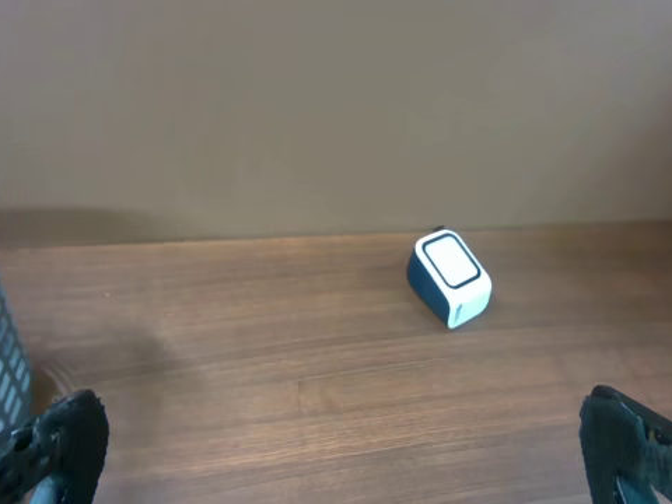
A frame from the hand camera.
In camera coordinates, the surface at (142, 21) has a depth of 0.534 metres.
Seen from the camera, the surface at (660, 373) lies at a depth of 0.639 metres.
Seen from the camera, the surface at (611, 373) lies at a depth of 0.631 metres.
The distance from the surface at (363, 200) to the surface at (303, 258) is 0.140 metres.
